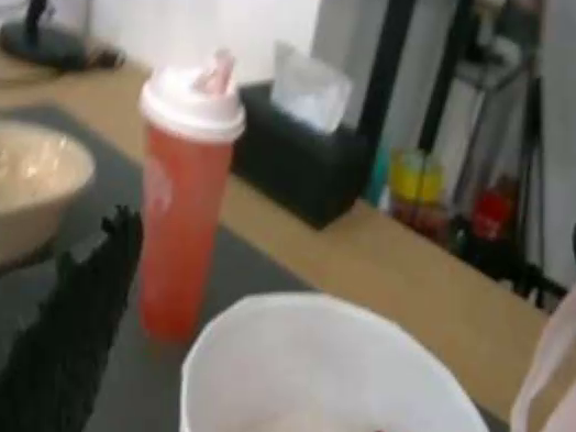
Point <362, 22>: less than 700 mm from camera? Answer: No
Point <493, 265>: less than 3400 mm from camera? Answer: Yes
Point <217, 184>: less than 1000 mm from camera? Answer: Yes
